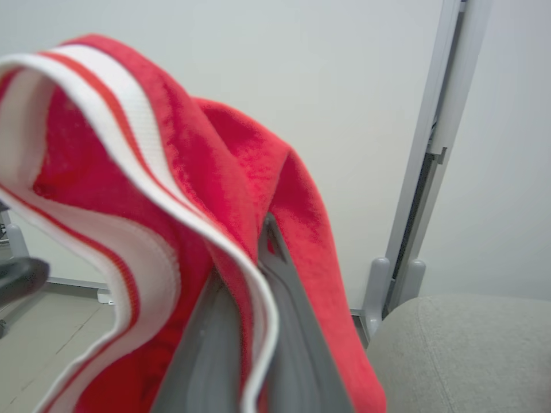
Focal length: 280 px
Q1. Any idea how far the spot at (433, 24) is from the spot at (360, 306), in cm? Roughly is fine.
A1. approx 63 centimetres

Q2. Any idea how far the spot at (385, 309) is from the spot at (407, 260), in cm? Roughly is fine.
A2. approx 15 centimetres

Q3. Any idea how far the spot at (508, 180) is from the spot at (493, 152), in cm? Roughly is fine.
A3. approx 7 centimetres

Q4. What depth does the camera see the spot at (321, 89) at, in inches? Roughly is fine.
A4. The depth is 21 inches.

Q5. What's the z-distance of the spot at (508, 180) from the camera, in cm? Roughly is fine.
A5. Roughly 59 centimetres.

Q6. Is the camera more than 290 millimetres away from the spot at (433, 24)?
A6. Yes.

